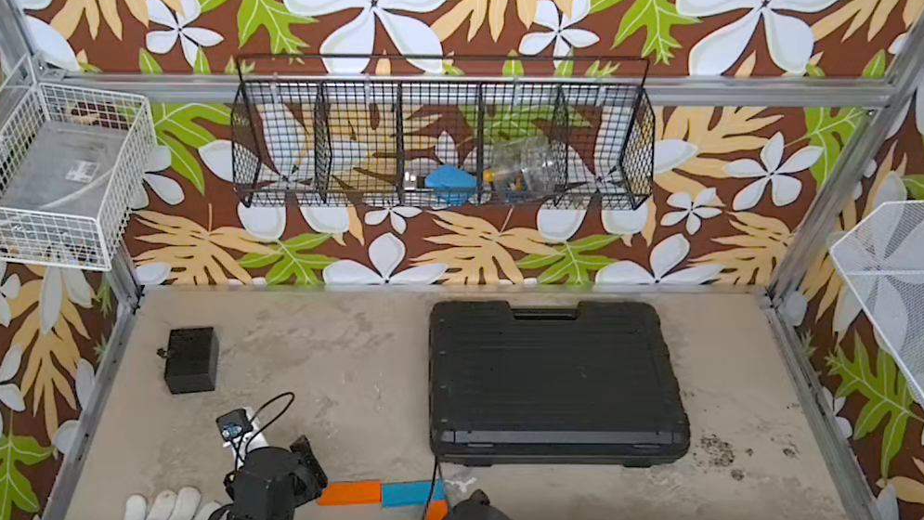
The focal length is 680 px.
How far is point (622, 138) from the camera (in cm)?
99.4
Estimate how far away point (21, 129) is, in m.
0.885
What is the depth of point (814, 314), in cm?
118.8
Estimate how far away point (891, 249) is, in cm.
98.8
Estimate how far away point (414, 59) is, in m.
0.929
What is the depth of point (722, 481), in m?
0.997
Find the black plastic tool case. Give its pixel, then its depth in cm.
(592, 382), 100.8 cm
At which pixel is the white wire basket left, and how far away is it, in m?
(47, 185), 0.861 m
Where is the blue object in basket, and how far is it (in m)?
(452, 184), 0.964 m
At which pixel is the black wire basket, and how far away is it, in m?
(342, 130), 0.981 m
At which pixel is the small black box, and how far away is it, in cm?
(190, 355), 108.7 cm
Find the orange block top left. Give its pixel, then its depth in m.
(348, 492), 0.985 m
